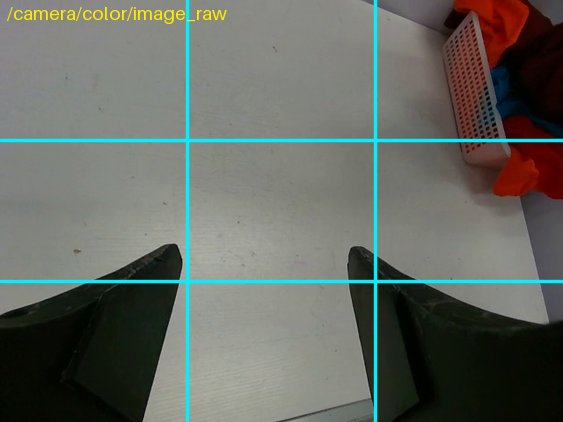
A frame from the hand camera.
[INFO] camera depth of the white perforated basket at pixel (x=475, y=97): 647 millimetres
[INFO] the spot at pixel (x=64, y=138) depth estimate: 382 millimetres
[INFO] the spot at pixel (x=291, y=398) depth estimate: 427 millimetres
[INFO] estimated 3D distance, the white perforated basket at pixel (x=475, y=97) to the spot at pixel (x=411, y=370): 714 millimetres
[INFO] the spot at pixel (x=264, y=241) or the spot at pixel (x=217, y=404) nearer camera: The spot at pixel (x=217, y=404)
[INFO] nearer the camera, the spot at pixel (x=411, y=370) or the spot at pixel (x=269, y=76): The spot at pixel (x=411, y=370)
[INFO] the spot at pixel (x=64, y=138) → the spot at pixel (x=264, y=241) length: 264 millimetres
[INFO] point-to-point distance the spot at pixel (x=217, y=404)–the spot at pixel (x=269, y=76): 452 millimetres
